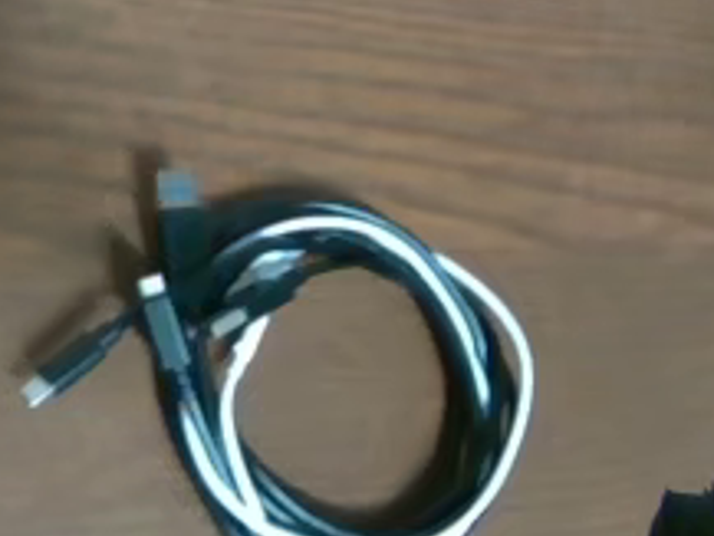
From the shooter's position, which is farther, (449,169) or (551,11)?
(551,11)

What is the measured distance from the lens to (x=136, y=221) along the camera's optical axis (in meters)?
0.331

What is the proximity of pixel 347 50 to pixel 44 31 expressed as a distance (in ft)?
0.372

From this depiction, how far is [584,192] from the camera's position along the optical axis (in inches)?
16.89

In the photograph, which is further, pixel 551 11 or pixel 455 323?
pixel 551 11

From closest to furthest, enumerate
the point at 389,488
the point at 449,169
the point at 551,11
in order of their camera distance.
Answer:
the point at 389,488, the point at 449,169, the point at 551,11

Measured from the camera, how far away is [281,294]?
32.7 cm

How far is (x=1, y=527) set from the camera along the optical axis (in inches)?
11.38

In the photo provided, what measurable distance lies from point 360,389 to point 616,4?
215mm

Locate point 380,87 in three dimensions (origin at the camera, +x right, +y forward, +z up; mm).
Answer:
(7, 392, 66)

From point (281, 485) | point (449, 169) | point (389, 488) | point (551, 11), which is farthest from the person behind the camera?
point (551, 11)

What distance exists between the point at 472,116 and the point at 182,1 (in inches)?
4.68

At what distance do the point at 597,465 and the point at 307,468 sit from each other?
114 millimetres

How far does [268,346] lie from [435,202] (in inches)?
3.48

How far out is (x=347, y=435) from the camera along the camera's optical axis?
352 mm

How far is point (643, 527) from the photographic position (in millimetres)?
402

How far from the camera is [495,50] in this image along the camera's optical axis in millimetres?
425

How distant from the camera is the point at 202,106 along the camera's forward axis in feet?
1.157

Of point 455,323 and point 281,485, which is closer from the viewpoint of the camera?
point 281,485

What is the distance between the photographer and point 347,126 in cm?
38.1

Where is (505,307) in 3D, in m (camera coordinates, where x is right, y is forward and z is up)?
(0.047, 0.372, -0.012)

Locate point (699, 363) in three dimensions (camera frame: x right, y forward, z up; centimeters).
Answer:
(12.6, 43.6, -3.4)
